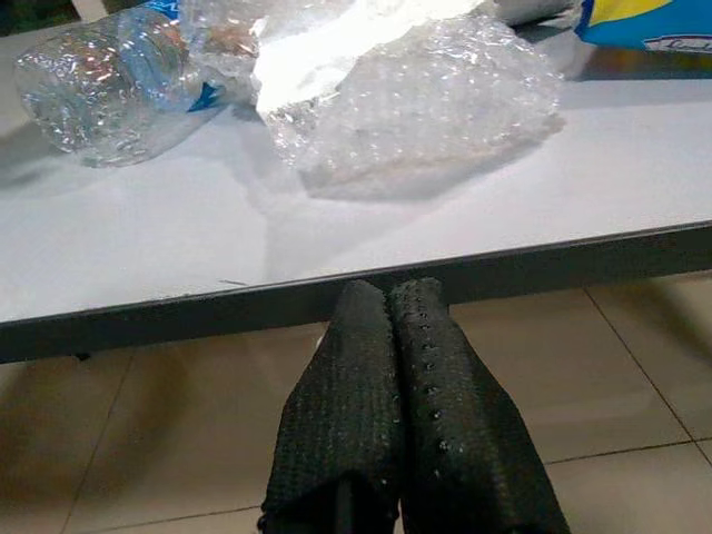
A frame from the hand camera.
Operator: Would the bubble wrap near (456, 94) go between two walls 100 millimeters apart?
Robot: Yes
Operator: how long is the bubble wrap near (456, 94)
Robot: 107 millimeters
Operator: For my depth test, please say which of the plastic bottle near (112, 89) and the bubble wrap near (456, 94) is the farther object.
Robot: The plastic bottle
